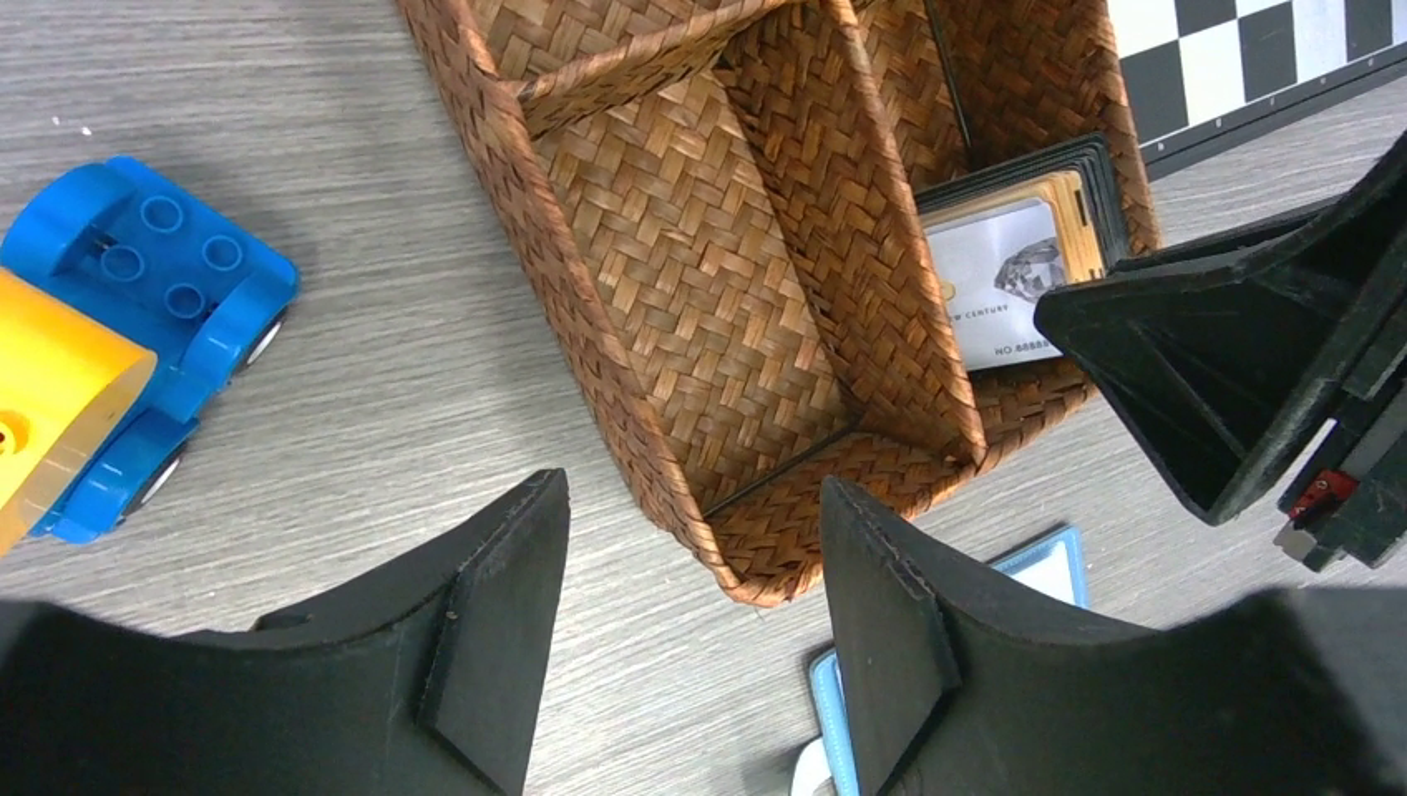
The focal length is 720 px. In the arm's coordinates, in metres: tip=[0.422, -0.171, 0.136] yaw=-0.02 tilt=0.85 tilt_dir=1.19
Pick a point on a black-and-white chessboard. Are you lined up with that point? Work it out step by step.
Black-and-white chessboard: pixel (1238, 65)
Going straight down, the gripper lands at: (572, 422)
Offset right in the picture ~ 0.278 m
Offset up in the picture ~ 0.147 m
Picture right, in the arm's axes = (cos(yaw), sin(yaw)) = (cos(-0.02), sin(-0.02)) = (1.000, -0.020)
Picture up, in the arm's axes = (-sin(yaw), cos(yaw)) = (0.020, 1.000)
Move = offset right * picture right + offset up * picture up = 0.278 * (1.000, -0.020) + 0.147 * (0.020, 1.000) = (0.281, 0.141) m
Target = tip + move = (0.422, -0.171) + (0.281, 0.141) = (0.703, -0.030) m
Distance to move = sqrt(0.281**2 + 0.141**2) = 0.314 m
Lined up (within 0.02 m)? 0.314 >= 0.02, so no
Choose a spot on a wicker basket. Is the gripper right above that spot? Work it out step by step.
Wicker basket: pixel (705, 140)
Going straight down, the gripper lands at: (572, 422)
Offset right in the picture ~ 0.048 m
Offset up in the picture ~ 0.101 m
Picture right, in the arm's axes = (cos(yaw), sin(yaw)) = (cos(-0.02), sin(-0.02)) = (1.000, -0.020)
Picture up, in the arm's axes = (-sin(yaw), cos(yaw)) = (0.020, 1.000)
Move = offset right * picture right + offset up * picture up = 0.048 * (1.000, -0.020) + 0.101 * (0.020, 1.000) = (0.050, 0.100) m
Target = tip + move = (0.422, -0.171) + (0.050, 0.100) = (0.472, -0.071) m
Distance to move = sqrt(0.050**2 + 0.100**2) = 0.112 m
Lined up (within 0.02 m)? 0.112 >= 0.02, so no
